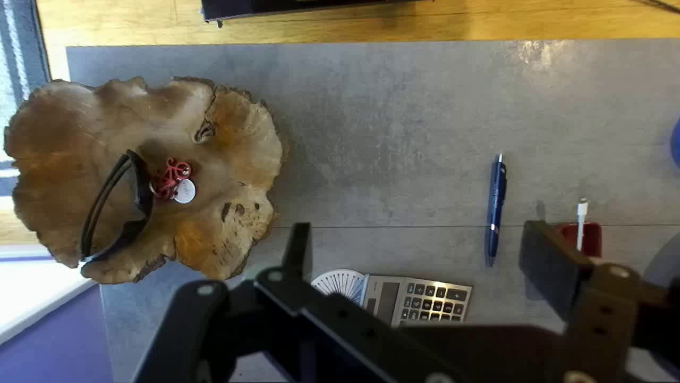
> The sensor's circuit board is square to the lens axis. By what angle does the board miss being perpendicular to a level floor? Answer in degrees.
79 degrees
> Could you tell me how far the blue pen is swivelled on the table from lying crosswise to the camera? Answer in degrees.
88 degrees
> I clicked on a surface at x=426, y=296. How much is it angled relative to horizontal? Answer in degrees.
4 degrees
